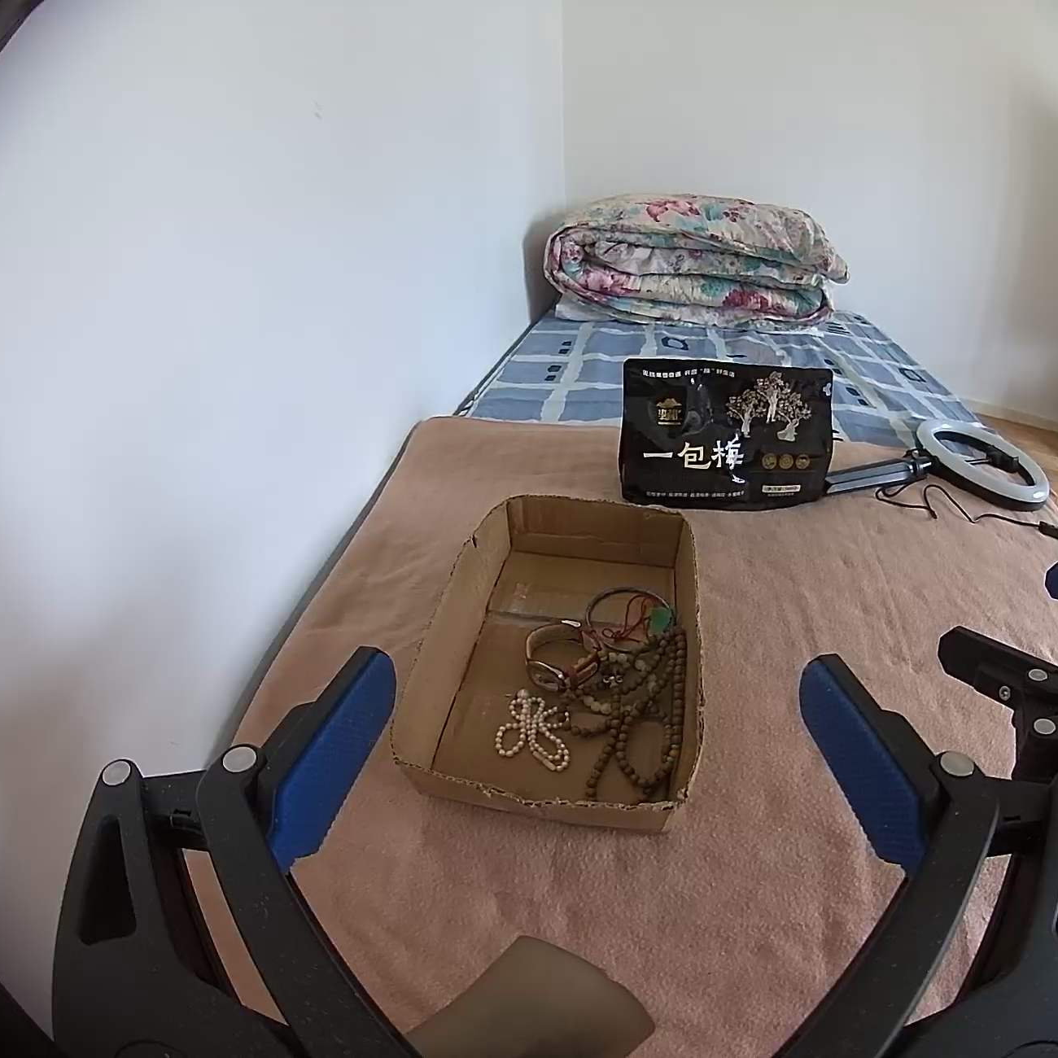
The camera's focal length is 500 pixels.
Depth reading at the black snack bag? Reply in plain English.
Somewhere near 510 millimetres.
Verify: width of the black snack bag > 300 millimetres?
no
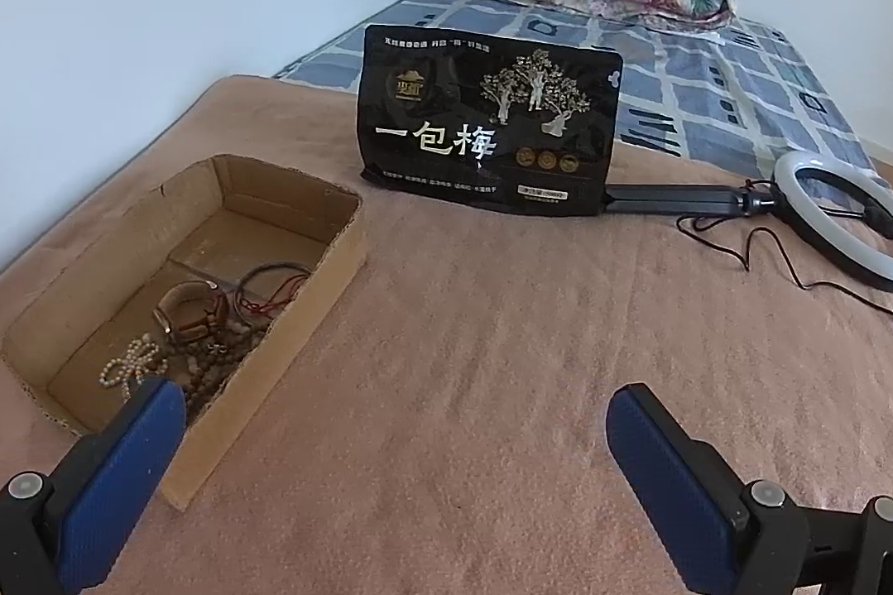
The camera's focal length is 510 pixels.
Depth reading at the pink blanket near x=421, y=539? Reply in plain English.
Somewhere near 244 millimetres.
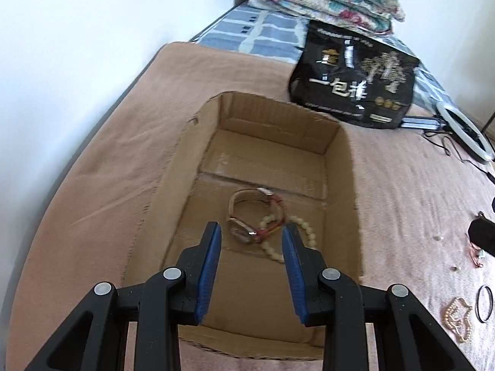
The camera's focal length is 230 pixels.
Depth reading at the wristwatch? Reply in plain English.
Somewhere near 221 millimetres.
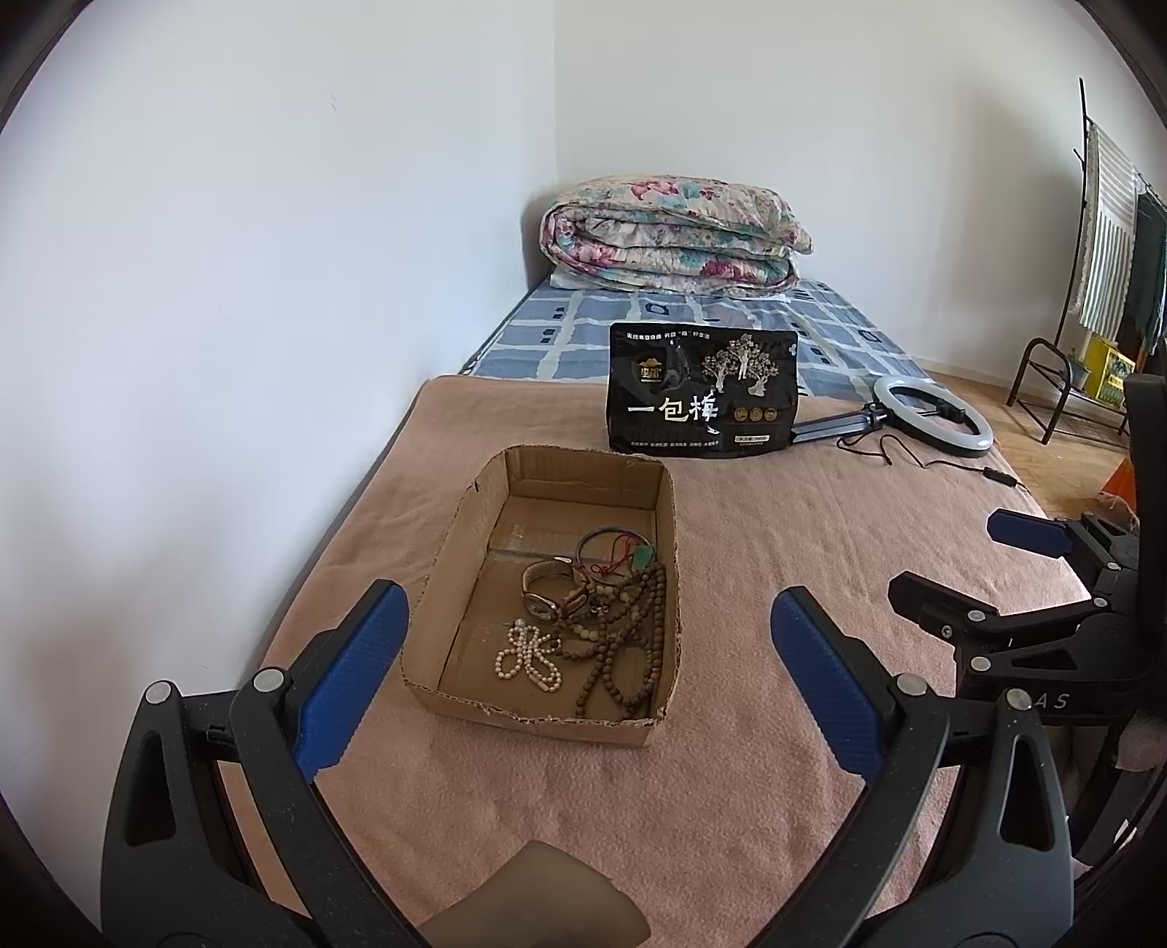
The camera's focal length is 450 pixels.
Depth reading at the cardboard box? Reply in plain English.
Somewhere near 456 millimetres.
